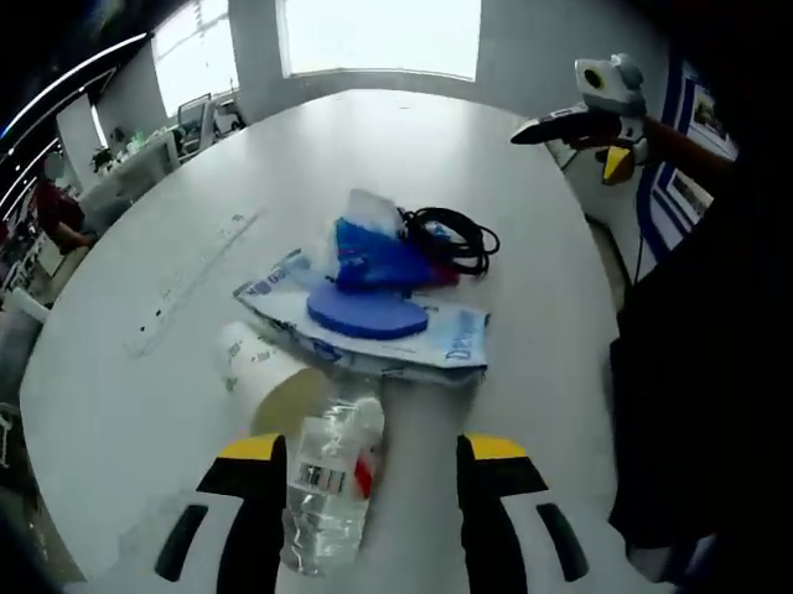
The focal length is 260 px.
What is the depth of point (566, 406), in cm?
20.1
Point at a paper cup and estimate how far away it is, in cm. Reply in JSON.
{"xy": [274, 389], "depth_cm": 16.5}
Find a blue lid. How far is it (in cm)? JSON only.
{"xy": [378, 316], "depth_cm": 22.2}
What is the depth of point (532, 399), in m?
0.210
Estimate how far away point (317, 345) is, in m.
0.212
